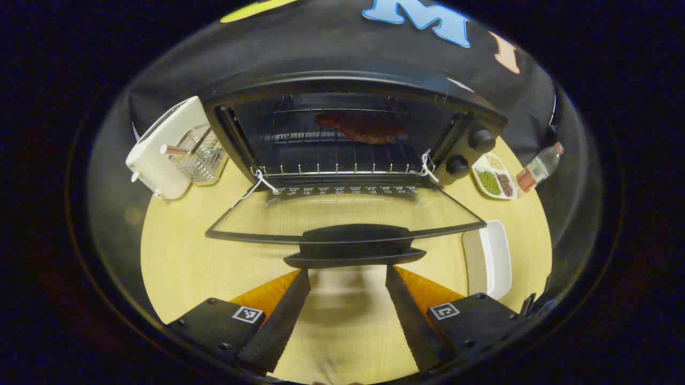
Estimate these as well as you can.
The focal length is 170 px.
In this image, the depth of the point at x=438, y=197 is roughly 0.265 m.
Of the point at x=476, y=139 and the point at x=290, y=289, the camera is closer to the point at x=290, y=289.
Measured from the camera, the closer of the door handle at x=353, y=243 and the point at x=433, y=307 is the point at x=433, y=307.
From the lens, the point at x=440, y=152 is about 0.203 m away.
